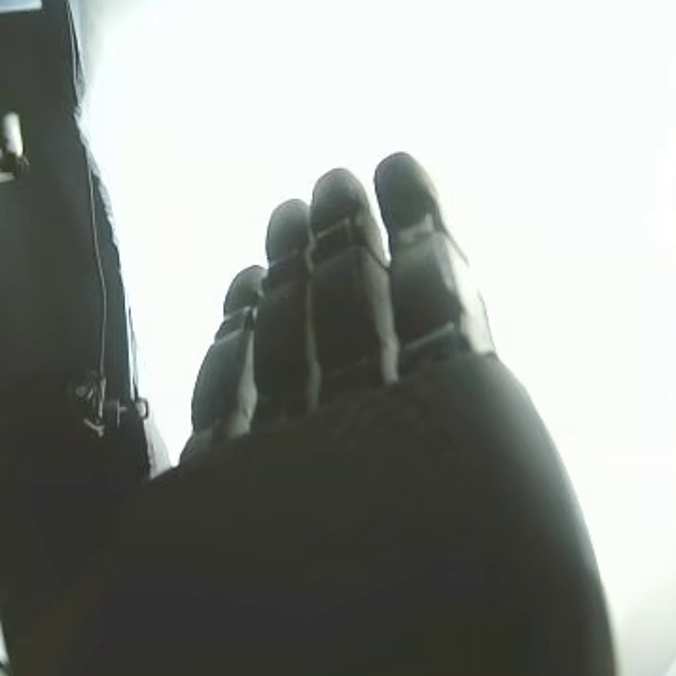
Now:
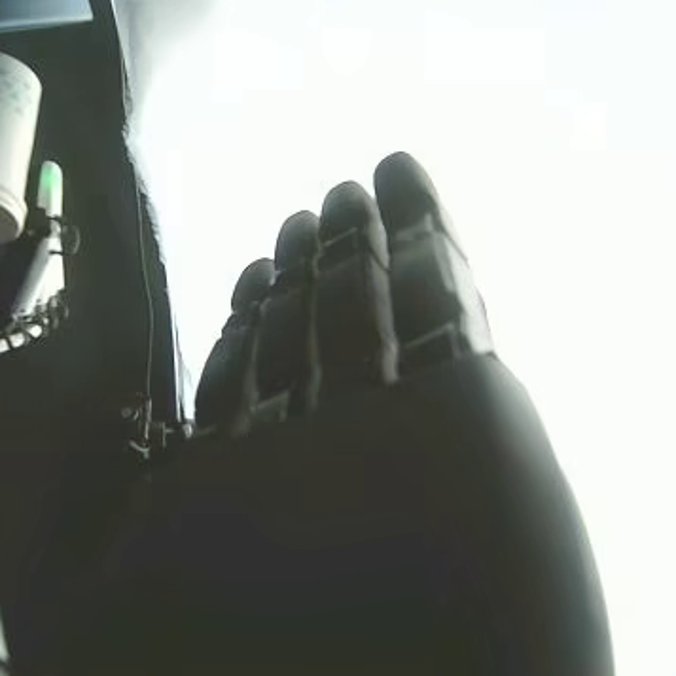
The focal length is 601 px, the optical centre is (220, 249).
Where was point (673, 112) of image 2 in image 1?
[569, 101]
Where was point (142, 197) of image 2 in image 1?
[95, 179]
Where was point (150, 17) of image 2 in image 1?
[100, 0]
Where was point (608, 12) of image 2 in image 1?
[515, 9]
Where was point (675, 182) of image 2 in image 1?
[571, 163]
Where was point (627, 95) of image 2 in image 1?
[531, 85]
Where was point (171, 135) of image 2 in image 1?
[122, 115]
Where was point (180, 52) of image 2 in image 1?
[130, 34]
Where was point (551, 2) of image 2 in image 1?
out of view
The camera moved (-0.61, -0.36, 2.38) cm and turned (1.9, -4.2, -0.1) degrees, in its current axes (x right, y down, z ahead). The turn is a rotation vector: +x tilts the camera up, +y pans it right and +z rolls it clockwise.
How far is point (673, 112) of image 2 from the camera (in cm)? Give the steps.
In image 1: (569, 101)
Lens distortion: too large to triangulate
Estimated depth ≈ 25.3 cm
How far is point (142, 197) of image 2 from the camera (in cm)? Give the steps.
In image 1: (95, 179)
Lens distortion: small
With the camera's turn undone = (95, 179) rotated by (-1.9, 4.2, 0.1) degrees = (141, 200)
Disparity in y = 200 − 197 = 3 px, too small to triangulate
Estimated depth ≈ 57.0 cm
